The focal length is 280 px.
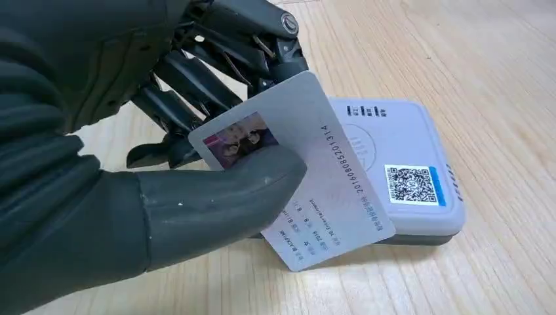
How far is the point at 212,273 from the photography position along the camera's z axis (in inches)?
5.20

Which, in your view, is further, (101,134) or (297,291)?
(101,134)

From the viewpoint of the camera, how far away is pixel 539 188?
15.6 cm

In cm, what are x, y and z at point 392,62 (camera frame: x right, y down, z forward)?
(8.9, -8.3, 23.2)

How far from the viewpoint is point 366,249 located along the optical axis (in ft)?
0.45

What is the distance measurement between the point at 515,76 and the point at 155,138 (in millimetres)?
272

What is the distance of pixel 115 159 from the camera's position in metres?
0.17

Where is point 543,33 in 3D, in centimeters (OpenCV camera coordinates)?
(23.6, -11.7, 25.6)

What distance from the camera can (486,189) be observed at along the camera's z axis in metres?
0.16

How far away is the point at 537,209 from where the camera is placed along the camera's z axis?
0.15 meters

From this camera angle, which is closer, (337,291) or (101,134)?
(337,291)

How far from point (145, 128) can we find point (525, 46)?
31.9cm

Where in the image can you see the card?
(308, 177)

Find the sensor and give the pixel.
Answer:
(406, 197)

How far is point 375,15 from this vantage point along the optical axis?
0.29 metres

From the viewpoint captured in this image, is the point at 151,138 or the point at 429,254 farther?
the point at 151,138

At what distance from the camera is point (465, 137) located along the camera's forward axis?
0.18 m

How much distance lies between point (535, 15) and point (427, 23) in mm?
109

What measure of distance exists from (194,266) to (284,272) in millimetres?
43
